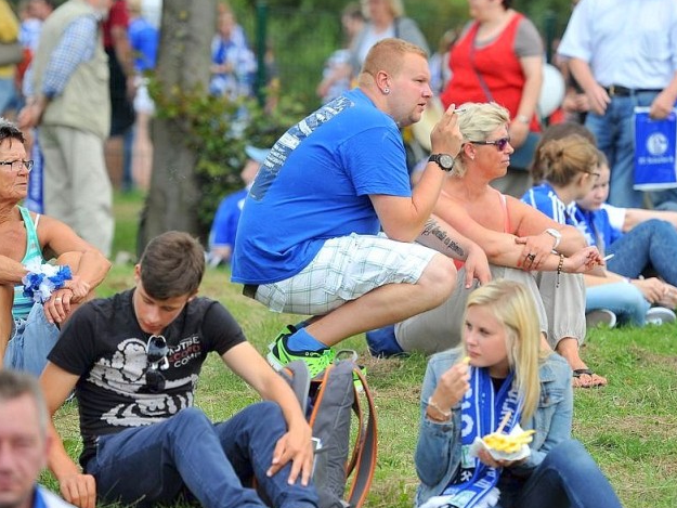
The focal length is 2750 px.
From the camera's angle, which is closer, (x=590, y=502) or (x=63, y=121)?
(x=590, y=502)

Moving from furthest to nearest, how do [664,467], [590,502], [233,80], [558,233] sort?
[233,80] → [558,233] → [664,467] → [590,502]

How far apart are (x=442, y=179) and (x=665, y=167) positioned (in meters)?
5.83

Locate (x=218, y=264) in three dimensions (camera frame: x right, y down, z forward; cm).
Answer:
(-93, 8, 2120)

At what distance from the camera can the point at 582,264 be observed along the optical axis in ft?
40.9

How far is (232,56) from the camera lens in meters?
29.6

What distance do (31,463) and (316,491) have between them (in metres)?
2.97

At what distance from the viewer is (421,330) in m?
13.3

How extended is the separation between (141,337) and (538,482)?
1.37 metres

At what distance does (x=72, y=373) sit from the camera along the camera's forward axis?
8.87 metres

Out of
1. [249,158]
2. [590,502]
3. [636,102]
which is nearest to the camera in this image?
[590,502]

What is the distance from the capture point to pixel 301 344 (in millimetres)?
12035

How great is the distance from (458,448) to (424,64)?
3618 mm

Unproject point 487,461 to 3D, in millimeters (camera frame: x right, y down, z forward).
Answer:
(464, 645, 8535)

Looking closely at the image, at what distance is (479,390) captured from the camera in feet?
29.0

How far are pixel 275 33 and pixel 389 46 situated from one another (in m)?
17.5

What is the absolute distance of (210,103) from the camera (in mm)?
21857

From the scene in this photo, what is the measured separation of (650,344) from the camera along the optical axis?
47.4 feet

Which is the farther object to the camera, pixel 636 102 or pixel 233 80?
pixel 233 80

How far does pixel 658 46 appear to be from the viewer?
17753mm

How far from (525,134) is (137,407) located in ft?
31.8

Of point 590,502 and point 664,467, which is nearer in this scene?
point 590,502

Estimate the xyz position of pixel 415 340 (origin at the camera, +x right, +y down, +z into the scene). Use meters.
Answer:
(0.38, 0.42, 13.44)
